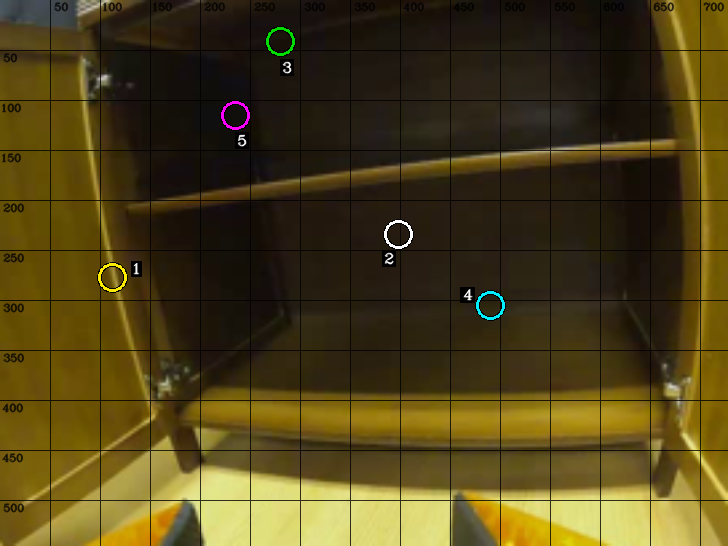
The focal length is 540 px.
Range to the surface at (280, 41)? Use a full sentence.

The z-distance from the camera to the surface at (280, 41) is 79.7 cm.

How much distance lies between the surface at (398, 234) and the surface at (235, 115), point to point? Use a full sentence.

The distance from the surface at (398, 234) to the surface at (235, 115) is 34.8 cm.

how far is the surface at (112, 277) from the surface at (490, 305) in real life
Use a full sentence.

A string stretched from the surface at (490, 305) to the surface at (112, 277) would measure 58.4 cm.

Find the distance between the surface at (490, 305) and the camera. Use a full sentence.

The distance between the camera and the surface at (490, 305) comes out to 85.4 cm.

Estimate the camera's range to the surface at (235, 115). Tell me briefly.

The surface at (235, 115) is at a depth of 79.8 cm.

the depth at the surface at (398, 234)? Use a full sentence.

From the lens, the surface at (398, 234) is about 87.6 cm away.

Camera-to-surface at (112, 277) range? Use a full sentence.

Looking through the camera, the surface at (112, 277) is about 55.1 cm away.

